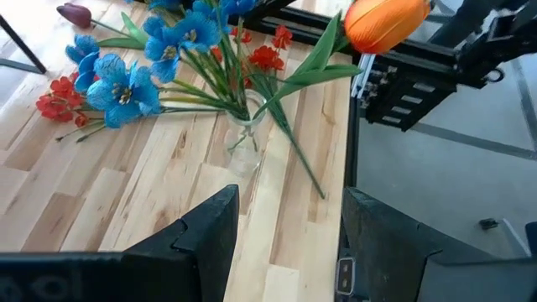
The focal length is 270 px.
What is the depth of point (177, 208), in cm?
38.0
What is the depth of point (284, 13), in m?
0.56
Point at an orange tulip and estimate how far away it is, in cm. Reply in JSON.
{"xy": [384, 21], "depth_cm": 15.6}
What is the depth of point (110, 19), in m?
0.51
